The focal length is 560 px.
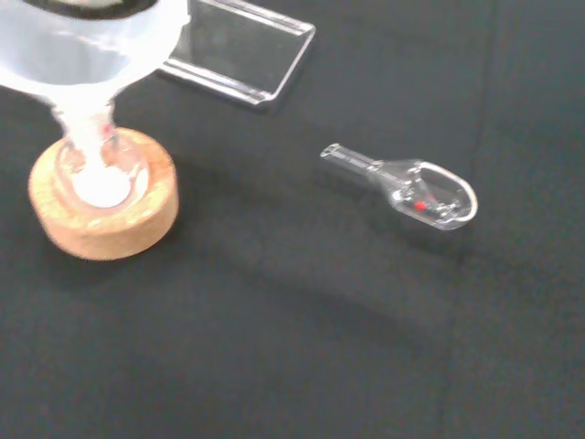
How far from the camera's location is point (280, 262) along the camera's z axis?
13.43 inches

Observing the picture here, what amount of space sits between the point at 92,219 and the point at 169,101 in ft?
0.427

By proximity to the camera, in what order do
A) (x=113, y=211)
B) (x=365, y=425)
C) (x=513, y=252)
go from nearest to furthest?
(x=365, y=425) → (x=113, y=211) → (x=513, y=252)

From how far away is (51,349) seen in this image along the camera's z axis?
29.4 centimetres

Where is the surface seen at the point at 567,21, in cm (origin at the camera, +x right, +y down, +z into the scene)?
(25.6, -18.8, 53.1)

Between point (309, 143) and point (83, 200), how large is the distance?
16.1 centimetres

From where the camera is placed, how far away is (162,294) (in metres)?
0.319

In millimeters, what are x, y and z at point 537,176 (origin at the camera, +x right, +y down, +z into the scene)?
(176, -32, 411)

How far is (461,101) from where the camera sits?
44.7cm

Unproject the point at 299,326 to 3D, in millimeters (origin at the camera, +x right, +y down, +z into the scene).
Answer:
(2, 61, 319)

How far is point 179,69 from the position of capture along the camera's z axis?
16.63 inches

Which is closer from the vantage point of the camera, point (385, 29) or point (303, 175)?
point (303, 175)

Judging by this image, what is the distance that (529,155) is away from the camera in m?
0.422

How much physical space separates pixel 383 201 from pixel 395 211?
1.1cm

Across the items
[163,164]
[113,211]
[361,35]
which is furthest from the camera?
[361,35]

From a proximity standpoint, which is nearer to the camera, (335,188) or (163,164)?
(163,164)

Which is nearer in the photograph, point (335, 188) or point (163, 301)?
point (163, 301)

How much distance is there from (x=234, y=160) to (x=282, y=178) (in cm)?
3.6

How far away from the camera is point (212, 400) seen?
0.290 m

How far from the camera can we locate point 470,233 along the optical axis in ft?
1.224

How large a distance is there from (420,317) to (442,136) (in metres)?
0.154

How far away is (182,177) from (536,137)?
27.1 cm

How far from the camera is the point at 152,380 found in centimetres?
29.2
